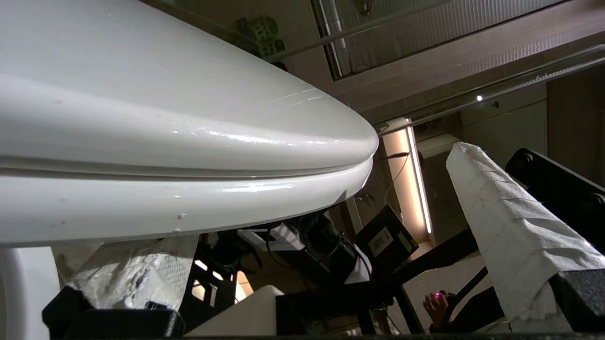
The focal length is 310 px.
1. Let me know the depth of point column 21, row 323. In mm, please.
Maybe 285 mm.
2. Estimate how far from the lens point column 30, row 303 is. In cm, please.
About 29.9 cm from the camera.
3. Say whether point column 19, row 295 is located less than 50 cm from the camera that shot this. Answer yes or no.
Yes.
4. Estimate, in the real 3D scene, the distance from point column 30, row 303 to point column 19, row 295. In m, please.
Approximately 0.013 m.
